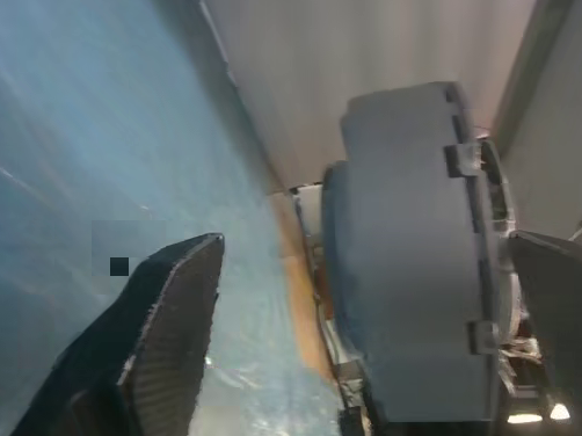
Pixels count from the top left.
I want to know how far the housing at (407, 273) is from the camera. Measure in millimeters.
98 mm
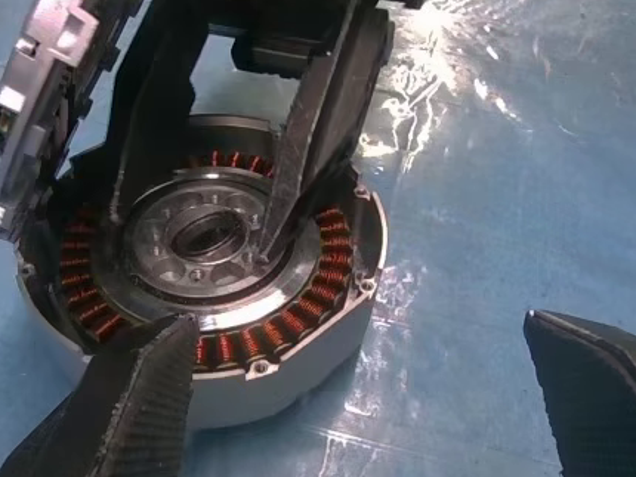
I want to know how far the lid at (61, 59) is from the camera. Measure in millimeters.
110 mm
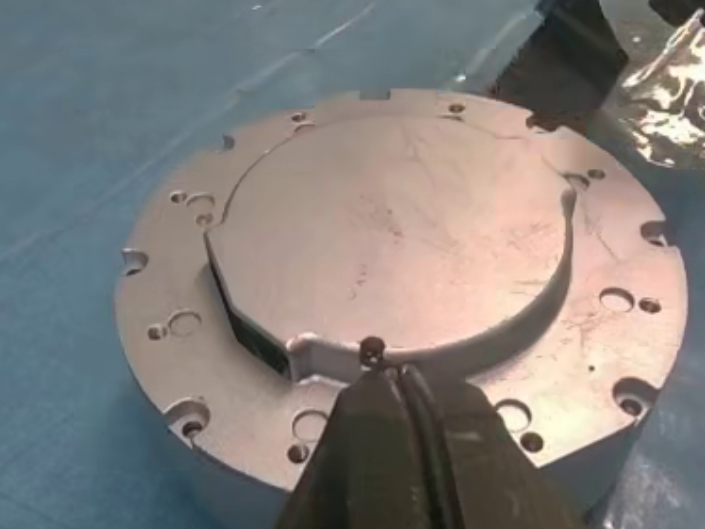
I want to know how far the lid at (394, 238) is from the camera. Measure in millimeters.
123 mm
